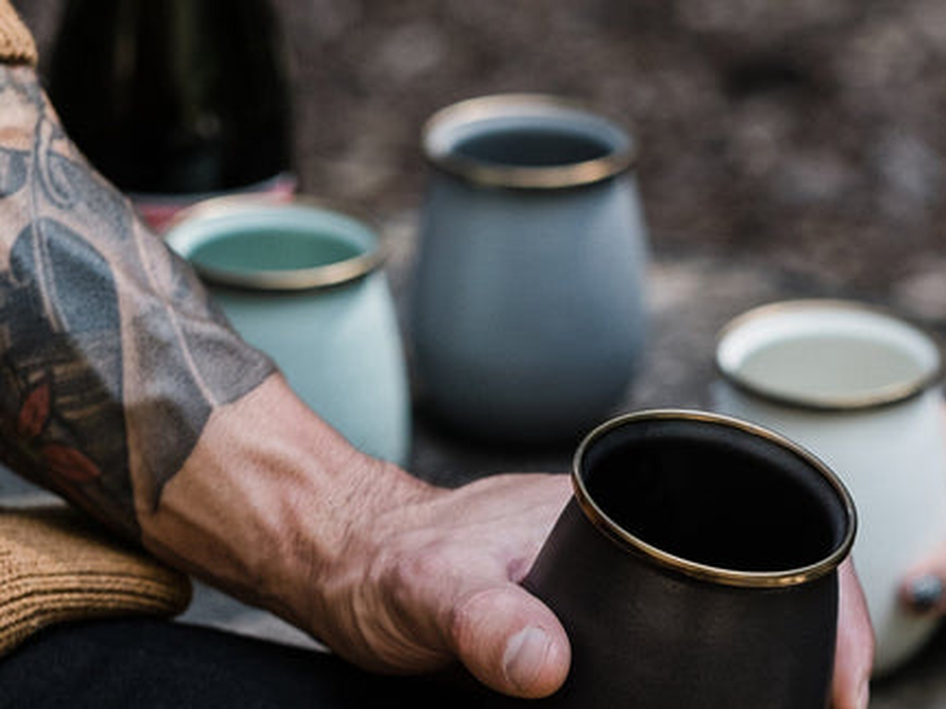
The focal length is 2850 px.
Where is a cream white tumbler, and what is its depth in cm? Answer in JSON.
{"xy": [853, 433], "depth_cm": 86.6}
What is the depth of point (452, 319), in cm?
98.9
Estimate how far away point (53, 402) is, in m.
0.802
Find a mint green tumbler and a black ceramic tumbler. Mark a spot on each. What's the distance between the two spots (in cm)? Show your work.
Mint green tumbler: at (308, 306), depth ≈ 90.8 cm
Black ceramic tumbler: at (678, 651), depth ≈ 66.3 cm
Gap across the image ≈ 16.0 cm
Depth gap = 90.8 − 66.3 = 24.5 cm
Distance = √(gap across the image² + depth gap²) = √(16.0² + 24.5²) = 29.3 cm
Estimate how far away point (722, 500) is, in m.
0.718
